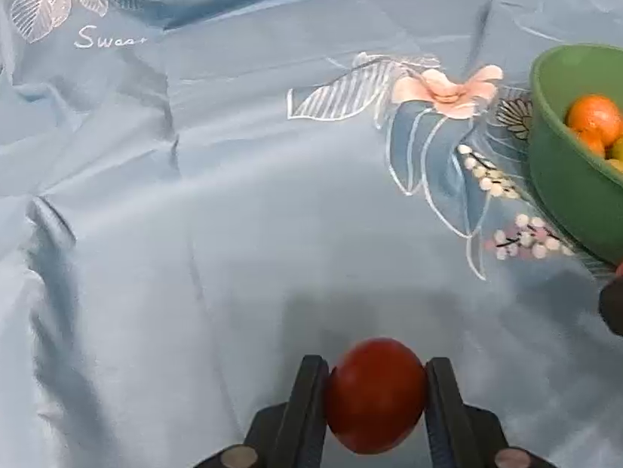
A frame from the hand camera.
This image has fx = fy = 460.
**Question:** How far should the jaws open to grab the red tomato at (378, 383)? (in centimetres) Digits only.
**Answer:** 2.8

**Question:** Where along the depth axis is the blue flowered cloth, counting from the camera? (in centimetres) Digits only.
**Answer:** 29.0

